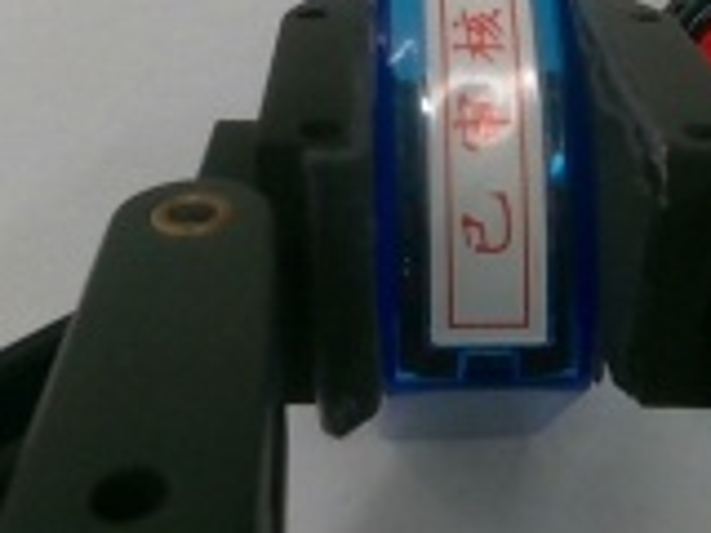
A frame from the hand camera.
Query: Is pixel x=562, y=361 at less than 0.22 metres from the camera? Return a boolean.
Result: True
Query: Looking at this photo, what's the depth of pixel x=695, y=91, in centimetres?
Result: About 9.0 centimetres.
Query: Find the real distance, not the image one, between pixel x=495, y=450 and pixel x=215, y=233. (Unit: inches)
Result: About 2.8 inches.
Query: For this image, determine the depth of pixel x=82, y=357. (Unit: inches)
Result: About 2.6 inches.
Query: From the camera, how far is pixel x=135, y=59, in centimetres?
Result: About 15.3 centimetres.
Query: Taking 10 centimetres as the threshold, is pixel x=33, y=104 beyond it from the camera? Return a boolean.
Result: True
